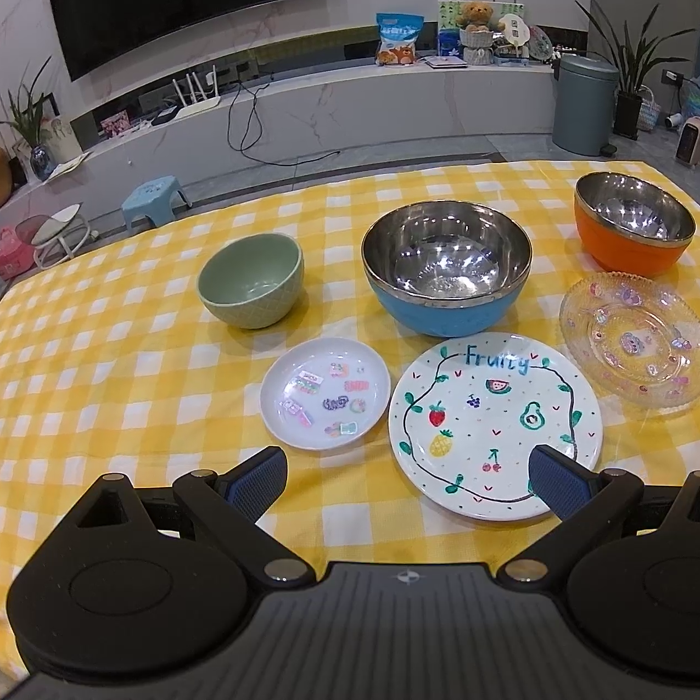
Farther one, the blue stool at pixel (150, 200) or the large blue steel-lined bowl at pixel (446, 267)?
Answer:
the blue stool
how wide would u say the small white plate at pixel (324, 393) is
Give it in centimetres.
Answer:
10.2 centimetres
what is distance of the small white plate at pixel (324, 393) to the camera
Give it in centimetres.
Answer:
31.1 centimetres
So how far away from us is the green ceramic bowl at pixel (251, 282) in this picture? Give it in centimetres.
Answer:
37.4 centimetres
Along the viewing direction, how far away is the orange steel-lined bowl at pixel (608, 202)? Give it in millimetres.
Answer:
383 millimetres
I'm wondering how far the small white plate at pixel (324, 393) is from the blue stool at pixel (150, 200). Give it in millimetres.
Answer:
1321 millimetres
